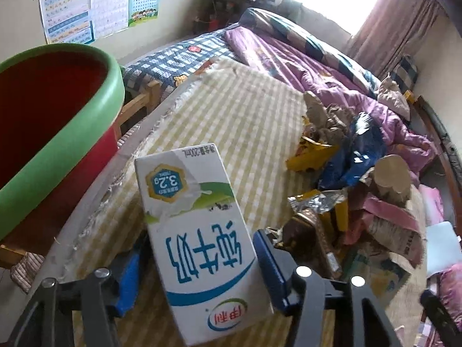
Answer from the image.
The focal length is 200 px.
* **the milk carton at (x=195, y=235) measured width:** 5 cm
